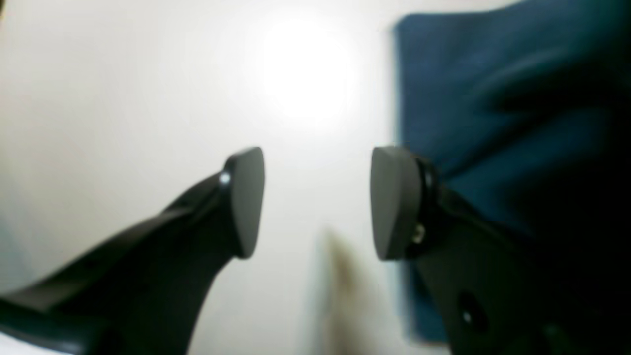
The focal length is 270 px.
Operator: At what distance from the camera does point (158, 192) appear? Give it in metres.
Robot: 0.209
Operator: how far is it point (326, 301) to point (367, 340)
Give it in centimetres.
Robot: 3.4
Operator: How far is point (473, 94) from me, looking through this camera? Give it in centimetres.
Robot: 14.7
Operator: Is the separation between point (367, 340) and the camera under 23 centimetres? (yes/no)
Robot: yes
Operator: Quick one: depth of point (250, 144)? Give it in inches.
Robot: 7.4
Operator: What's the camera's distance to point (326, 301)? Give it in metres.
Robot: 0.172
